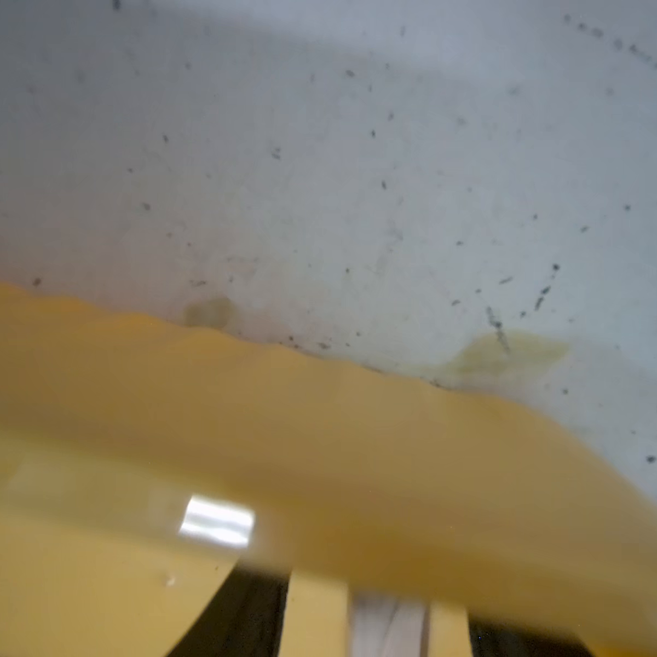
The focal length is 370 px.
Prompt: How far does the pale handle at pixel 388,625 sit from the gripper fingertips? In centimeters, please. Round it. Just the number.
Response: 3

